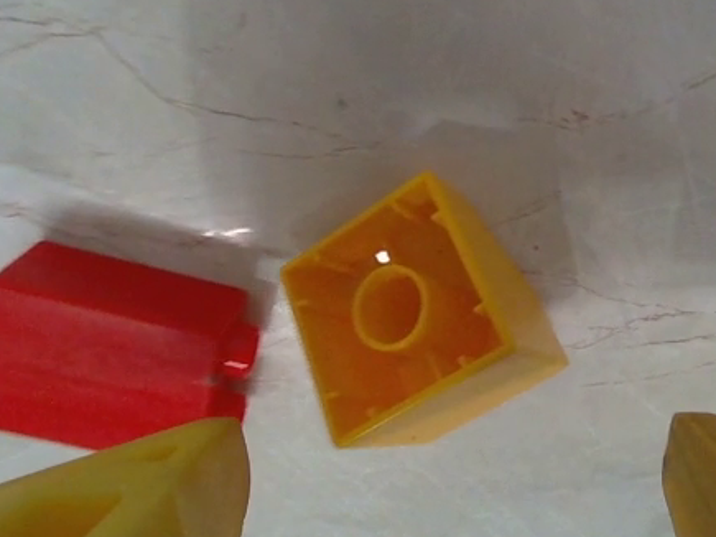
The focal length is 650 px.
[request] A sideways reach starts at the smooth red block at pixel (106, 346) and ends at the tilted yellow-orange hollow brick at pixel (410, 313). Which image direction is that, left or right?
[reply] right
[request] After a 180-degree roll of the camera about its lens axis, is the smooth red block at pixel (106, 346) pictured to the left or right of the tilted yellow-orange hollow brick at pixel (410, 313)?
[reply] right
